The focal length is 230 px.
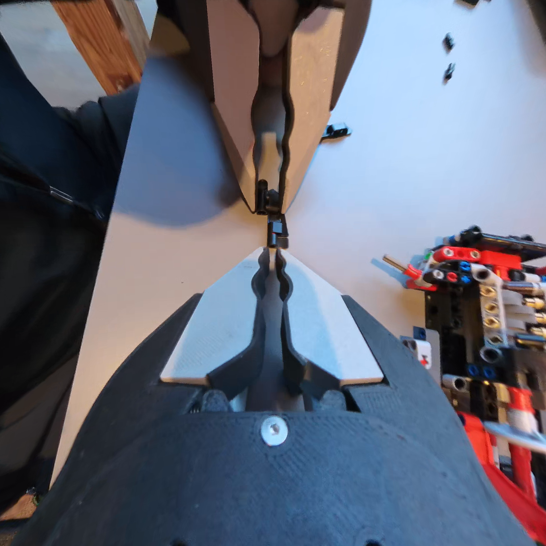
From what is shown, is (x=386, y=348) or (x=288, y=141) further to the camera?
(x=288, y=141)

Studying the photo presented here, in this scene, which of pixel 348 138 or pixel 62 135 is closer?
pixel 348 138

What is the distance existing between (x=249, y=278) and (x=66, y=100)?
1.592m

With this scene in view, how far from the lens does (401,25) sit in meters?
0.229

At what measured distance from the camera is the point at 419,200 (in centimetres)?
17.6

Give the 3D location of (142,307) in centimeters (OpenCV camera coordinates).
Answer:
(-8.3, 2.2, 14.6)

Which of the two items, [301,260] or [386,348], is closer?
[386,348]

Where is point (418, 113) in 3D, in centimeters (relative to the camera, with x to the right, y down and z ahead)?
(12.6, -13.8, 19.9)

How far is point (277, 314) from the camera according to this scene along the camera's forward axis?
0.148 m

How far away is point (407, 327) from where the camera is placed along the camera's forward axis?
0.150m

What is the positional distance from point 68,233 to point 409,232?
0.890ft

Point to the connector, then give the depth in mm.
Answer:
[266,199], 162 mm

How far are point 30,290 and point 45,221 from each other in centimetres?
5.3

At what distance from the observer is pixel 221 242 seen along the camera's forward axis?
0.525ft

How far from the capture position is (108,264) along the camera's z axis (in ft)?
0.499

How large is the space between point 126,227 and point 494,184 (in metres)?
0.282

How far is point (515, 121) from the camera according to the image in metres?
0.201

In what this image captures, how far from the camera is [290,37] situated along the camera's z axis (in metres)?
0.113
